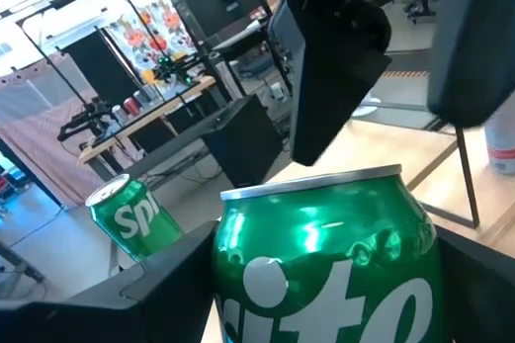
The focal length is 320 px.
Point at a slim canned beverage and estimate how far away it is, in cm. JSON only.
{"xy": [327, 266], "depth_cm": 7.0}
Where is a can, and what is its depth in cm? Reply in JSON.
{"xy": [128, 213], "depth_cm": 34.7}
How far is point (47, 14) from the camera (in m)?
3.632
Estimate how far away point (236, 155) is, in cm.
243.9
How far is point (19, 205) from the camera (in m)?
4.285
